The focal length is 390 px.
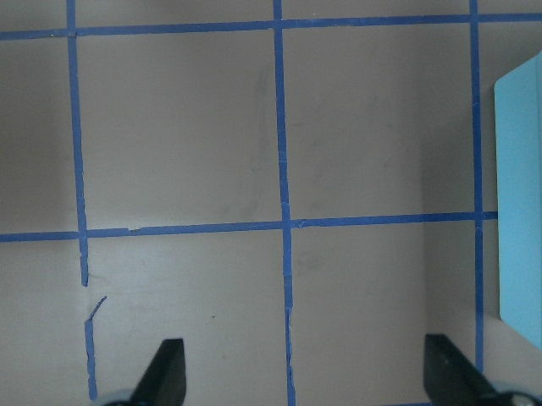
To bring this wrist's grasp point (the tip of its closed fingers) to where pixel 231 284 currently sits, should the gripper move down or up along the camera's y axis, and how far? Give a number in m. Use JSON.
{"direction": "down", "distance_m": 0.043}

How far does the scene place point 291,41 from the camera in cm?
46.8

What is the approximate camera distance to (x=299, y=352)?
49.0cm

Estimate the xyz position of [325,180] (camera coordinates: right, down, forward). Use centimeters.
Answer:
(6.4, -2.7, 47.8)

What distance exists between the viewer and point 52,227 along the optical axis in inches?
18.73

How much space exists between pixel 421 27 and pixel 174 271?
1.373 feet

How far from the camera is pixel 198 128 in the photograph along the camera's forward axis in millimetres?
472

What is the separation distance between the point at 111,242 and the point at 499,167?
18.83 inches

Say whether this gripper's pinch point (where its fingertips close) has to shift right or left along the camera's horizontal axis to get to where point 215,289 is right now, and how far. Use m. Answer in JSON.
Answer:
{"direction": "left", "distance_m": 0.082}

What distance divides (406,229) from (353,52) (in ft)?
0.732

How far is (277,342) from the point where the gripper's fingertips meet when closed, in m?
0.349

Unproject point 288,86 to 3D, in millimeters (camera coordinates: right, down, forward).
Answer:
(19, -139, 471)

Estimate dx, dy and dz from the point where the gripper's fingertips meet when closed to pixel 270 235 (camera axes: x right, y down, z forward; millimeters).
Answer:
(-14, -18, 321)

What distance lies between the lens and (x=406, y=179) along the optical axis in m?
0.480

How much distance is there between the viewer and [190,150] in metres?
0.473

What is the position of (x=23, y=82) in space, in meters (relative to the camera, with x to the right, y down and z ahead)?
(-0.296, -0.143, 0.465)

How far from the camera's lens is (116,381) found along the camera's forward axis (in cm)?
48.8

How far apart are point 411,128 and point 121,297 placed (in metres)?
0.408

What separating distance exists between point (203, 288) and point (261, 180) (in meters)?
0.150

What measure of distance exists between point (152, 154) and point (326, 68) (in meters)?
0.233

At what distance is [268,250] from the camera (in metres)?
0.482

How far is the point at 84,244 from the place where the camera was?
1.567 ft
